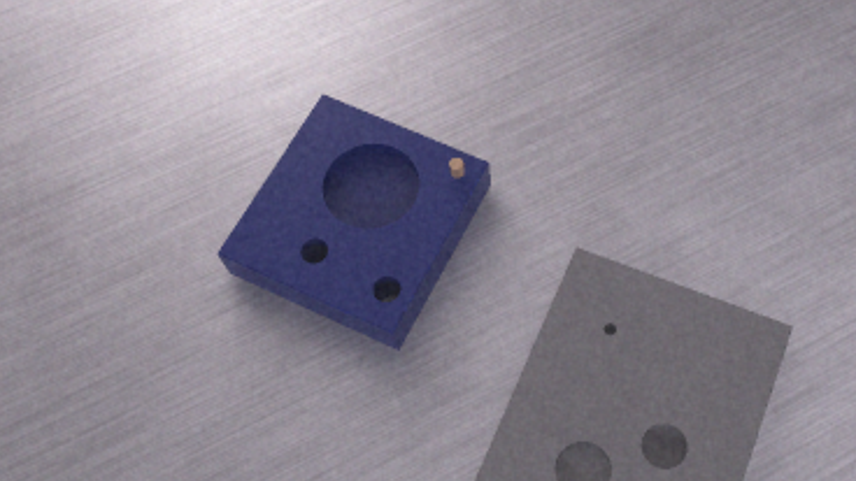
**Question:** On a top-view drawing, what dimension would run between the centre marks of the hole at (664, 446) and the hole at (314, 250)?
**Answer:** 6.4 inches.

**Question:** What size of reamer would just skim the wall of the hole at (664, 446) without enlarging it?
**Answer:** 0.7 inches.

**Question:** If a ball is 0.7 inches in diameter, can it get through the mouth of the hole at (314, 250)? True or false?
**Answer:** False.

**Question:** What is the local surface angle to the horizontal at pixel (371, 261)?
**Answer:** 0 deg.

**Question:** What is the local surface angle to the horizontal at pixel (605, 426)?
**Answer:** 0 deg.

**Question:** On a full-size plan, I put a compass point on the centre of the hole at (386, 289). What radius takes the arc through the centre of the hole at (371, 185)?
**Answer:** 1.9 inches.

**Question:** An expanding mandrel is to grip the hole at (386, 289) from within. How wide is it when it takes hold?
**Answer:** 0.5 inches.

